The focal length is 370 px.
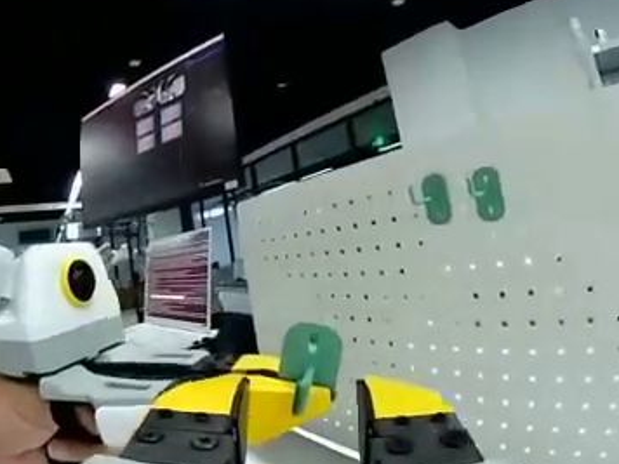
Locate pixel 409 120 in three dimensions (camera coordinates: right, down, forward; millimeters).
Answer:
(837, -913, 2879)

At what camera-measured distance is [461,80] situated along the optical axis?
250.1 centimetres

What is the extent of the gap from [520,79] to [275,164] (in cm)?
352.4

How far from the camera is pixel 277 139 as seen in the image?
485.9cm

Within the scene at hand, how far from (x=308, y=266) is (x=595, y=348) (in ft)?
1.096

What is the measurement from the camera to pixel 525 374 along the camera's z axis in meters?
0.258

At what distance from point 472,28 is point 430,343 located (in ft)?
10.097

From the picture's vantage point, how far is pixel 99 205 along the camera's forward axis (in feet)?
3.000

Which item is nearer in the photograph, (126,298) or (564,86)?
(564,86)

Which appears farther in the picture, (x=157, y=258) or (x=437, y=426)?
(x=157, y=258)

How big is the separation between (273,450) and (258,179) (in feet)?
16.849

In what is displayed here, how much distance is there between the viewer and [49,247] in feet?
0.513

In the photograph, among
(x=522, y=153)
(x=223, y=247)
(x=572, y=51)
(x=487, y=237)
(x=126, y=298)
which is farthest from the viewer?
(x=223, y=247)

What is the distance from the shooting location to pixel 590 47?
4.596ft

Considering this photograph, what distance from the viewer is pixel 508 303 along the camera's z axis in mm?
270

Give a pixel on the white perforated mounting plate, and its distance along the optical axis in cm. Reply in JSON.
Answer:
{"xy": [588, 301], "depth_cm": 21.7}

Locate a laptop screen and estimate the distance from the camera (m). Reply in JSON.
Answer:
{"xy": [179, 284], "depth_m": 0.883}

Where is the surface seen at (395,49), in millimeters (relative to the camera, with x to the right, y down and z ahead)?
(774, -1593, 2895)

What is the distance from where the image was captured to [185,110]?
75.0cm
